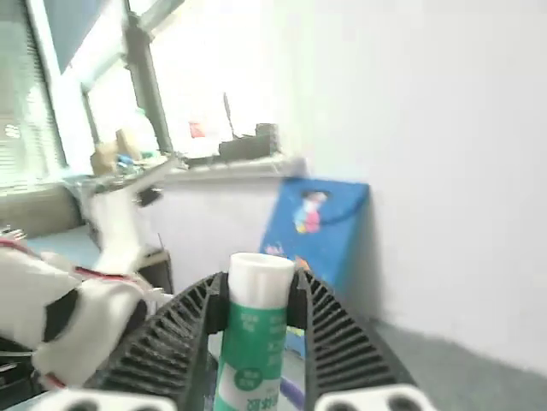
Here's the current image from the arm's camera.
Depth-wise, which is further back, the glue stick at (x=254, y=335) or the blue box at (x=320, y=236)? blue box
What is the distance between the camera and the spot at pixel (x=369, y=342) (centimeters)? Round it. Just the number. 9
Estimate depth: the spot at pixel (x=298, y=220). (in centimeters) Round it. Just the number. 65
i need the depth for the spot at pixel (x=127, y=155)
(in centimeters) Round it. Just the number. 138
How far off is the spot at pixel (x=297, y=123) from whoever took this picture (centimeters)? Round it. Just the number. 68
